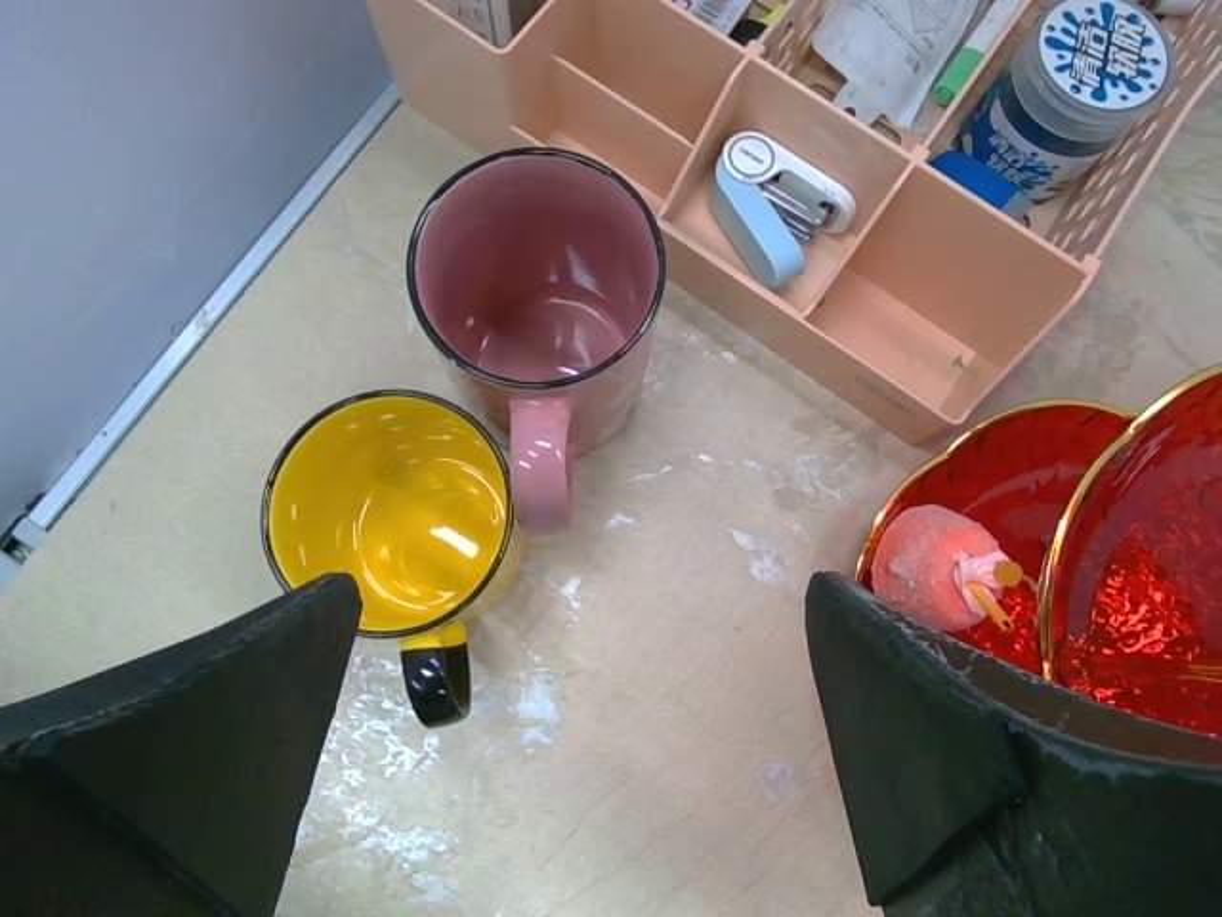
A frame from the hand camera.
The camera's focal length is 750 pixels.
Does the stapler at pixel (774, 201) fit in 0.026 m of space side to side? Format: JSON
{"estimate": false}
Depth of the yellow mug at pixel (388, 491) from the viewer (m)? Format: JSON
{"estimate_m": 0.337}
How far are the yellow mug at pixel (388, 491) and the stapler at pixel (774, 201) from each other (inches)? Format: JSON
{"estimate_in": 8.6}
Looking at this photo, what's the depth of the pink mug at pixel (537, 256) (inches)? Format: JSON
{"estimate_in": 12.3}
